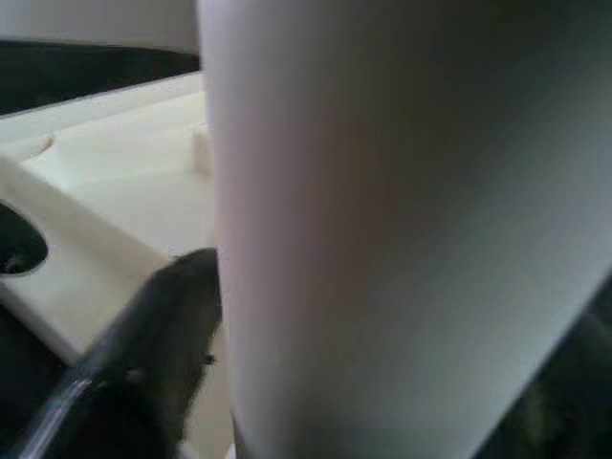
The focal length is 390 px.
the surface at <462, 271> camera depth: 0.050 m
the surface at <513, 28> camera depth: 0.036 m
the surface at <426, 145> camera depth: 0.043 m
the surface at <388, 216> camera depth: 0.047 m
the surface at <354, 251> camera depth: 0.050 m
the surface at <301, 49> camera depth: 0.041 m
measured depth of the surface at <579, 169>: 0.045 m
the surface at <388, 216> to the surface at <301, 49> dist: 0.021 m
